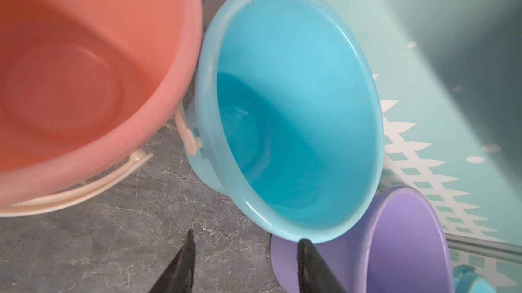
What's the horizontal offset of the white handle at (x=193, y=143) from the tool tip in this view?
About 3.5 centimetres to the left, I think.
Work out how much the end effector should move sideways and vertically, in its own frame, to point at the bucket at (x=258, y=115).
It's 2.7 centimetres to the right and 3.9 centimetres down in the gripper's frame.
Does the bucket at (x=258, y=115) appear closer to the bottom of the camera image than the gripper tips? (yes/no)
No.
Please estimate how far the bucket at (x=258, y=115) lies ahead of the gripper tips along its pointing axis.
The bucket at (x=258, y=115): 28.7 centimetres.
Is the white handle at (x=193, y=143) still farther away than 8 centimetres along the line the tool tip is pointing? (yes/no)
no
